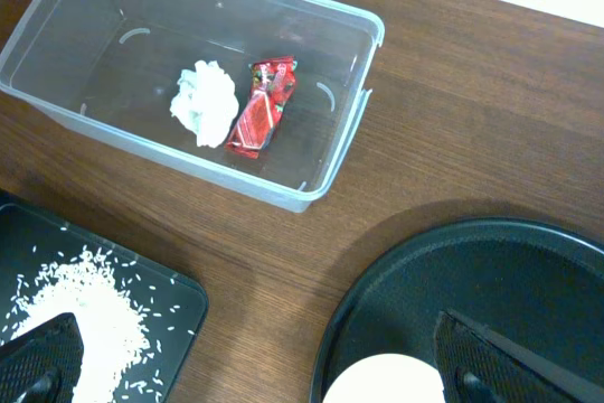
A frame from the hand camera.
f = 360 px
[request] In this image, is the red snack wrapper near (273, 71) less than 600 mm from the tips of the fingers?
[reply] yes
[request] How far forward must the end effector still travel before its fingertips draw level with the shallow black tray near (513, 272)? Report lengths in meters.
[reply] 0.215 m
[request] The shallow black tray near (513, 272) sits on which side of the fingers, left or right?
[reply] right
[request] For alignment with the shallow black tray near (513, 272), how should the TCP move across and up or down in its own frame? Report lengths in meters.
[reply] 0.248 m to the right, 0.144 m down
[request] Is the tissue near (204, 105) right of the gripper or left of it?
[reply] left
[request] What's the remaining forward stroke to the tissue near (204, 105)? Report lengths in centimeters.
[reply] 30.8 cm
